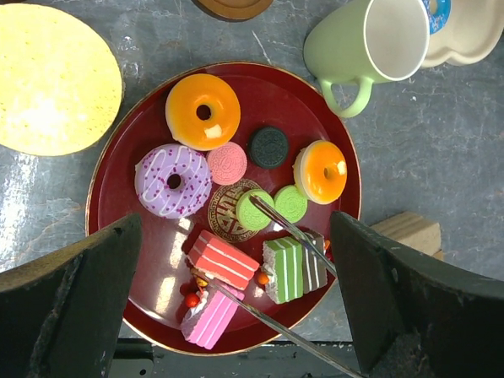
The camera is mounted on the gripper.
(1) To make the purple donut at [172, 179] bump the pale-green mug by a sideways shove, should the shove go rightward or leftward, as the camera sees it?
Solution: rightward
(2) The pale-green mug is not as close as the orange donut at [203, 104] to which side edge of the photo, left or right?
Solution: left
(3) If the next step is backing off from the yellow disc, which way, left or right in the camera image, should the gripper head?
Solution: right
(4) Seen from the wrist camera, should the robot steer its gripper right or left to retreat from the purple donut at [172, 179]?
Solution: right
(5) In the camera image, which side of the yellow disc, left or right, is the one farther from the gripper?
Solution: left
